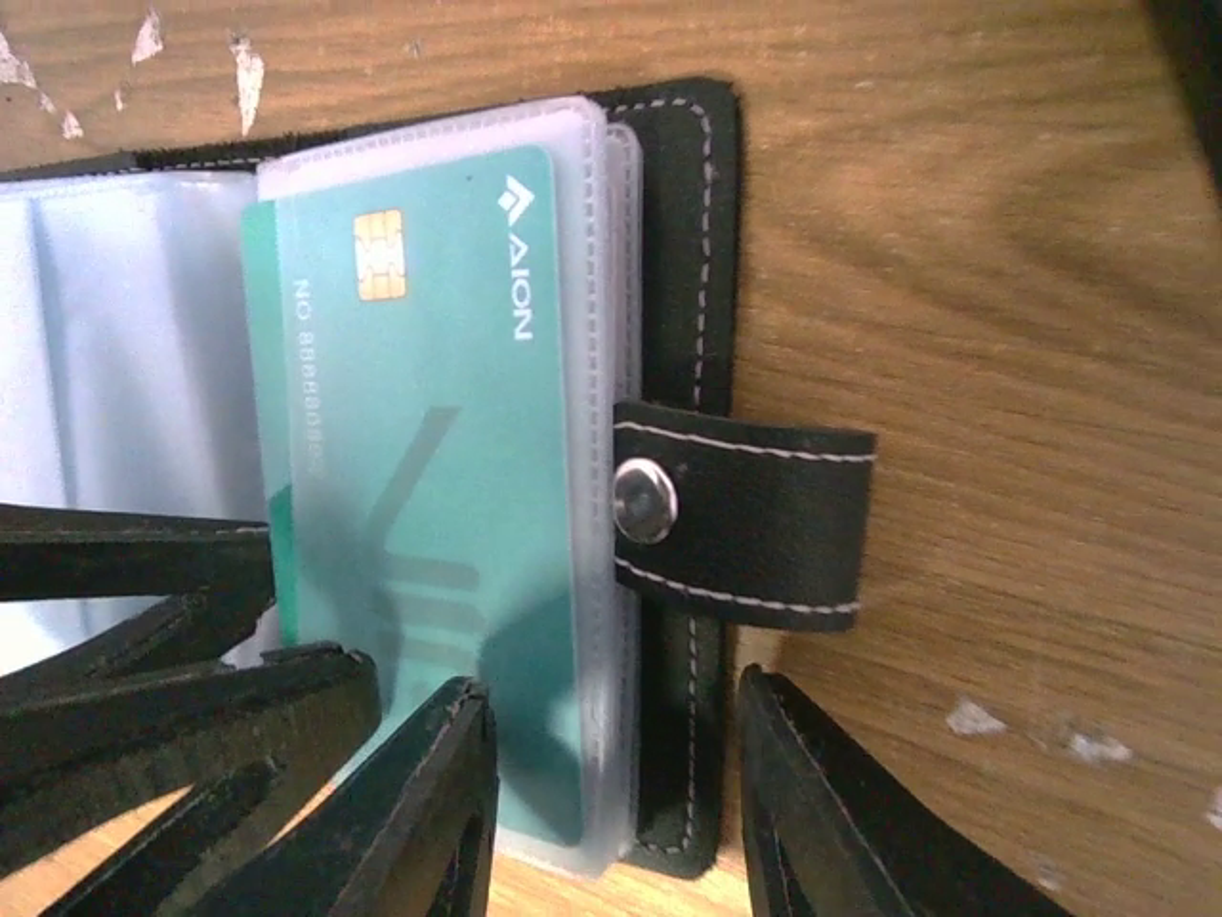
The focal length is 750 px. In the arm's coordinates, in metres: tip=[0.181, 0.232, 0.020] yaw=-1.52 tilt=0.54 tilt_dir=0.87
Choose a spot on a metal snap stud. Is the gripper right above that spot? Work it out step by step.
Metal snap stud: at (646, 501)
Where the gripper would land: (617, 718)
Offset right in the picture ≈ 0.006 m
Offset up in the picture ≈ 0.029 m
Picture right, in the arm's axes = (cos(yaw), sin(yaw)) = (cos(-1.52), sin(-1.52)) = (0.051, -0.999)
Picture up, in the arm's axes = (-sin(yaw), cos(yaw)) = (0.999, 0.051)
Move = offset right × picture right + offset up × picture up = 0.006 × (0.051, -0.999) + 0.029 × (0.999, 0.051) = (0.029, -0.005) m
Target = tip + move = (0.181, 0.232) + (0.029, -0.005) = (0.210, 0.227) m
Distance to move = √(0.029² + (-0.005)²) = 0.029 m
Lined up (within 0.02 m)? 0.029 ≥ 0.02, so no
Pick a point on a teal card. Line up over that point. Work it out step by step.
Teal card: at (405, 291)
Where the gripper would land: (617, 718)
Offset right in the picture ≈ -0.026 m
Offset up in the picture ≈ 0.054 m
Picture right, in the arm's axes = (cos(yaw), sin(yaw)) = (cos(-1.52), sin(-1.52)) = (0.051, -0.999)
Picture up, in the arm's axes = (-sin(yaw), cos(yaw)) = (0.999, 0.051)
Move = offset right × picture right + offset up × picture up = -0.026 × (0.051, -0.999) + 0.054 × (0.999, 0.051) = (0.053, 0.029) m
Target = tip + move = (0.181, 0.232) + (0.053, 0.029) = (0.234, 0.261) m
Distance to move = √(0.053² + 0.029²) = 0.060 m
Already lined up (within 0.02 m)? 0.060 ≥ 0.02, so no
